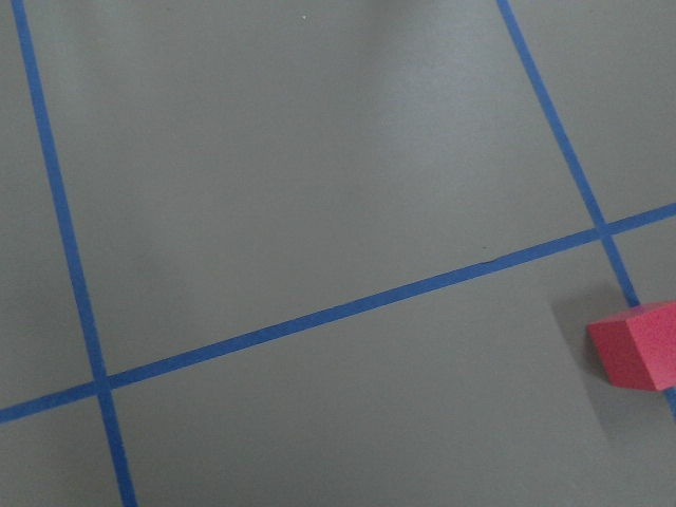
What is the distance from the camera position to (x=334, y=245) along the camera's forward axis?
0.384m

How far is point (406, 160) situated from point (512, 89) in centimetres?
11.1

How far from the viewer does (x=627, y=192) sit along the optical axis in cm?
39.5

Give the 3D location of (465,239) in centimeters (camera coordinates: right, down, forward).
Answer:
(10.0, -1.3, 38.7)

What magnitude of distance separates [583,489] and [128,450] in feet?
1.088

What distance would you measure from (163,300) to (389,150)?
214 mm

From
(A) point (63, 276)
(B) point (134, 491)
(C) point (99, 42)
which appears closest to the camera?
(B) point (134, 491)

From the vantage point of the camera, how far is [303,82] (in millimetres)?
408

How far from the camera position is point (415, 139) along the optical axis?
0.401 metres

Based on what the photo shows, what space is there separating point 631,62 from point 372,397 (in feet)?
1.165

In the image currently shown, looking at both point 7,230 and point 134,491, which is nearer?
point 134,491

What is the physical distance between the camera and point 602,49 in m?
0.418

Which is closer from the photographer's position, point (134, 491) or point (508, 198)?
point (134, 491)

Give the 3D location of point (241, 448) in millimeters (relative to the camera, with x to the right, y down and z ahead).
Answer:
(-70, 140, 356)

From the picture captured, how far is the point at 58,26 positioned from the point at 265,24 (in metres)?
0.175

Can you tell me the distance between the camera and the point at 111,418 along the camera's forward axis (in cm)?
35.8

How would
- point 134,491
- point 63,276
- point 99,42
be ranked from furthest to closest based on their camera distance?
1. point 99,42
2. point 63,276
3. point 134,491

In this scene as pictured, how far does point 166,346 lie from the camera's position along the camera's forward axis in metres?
0.368

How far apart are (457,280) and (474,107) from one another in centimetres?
14.6

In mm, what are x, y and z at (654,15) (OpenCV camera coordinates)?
(276, -210, 425)

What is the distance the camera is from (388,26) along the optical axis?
0.419 m

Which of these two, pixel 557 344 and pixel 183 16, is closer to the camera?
pixel 557 344

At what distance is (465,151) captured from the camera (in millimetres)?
400
